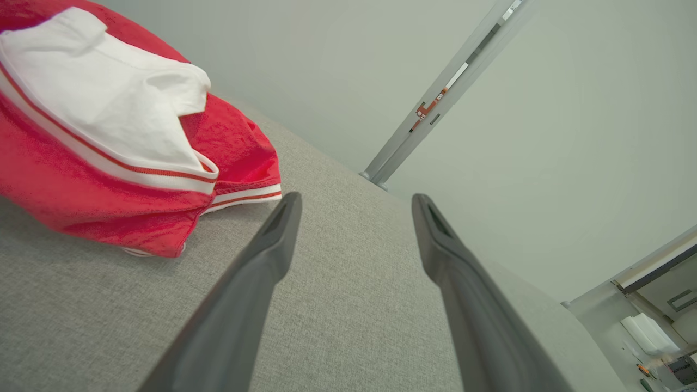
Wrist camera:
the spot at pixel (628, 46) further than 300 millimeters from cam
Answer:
Yes
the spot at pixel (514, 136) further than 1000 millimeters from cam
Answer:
No
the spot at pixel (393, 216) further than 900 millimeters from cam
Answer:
No
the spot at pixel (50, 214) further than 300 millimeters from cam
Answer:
No
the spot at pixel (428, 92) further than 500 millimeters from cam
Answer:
Yes
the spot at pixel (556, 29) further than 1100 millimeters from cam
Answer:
No
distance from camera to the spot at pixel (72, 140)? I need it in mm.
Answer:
I'd say 147 millimeters.
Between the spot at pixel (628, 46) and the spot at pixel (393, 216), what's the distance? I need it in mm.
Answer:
I get 723 millimeters.
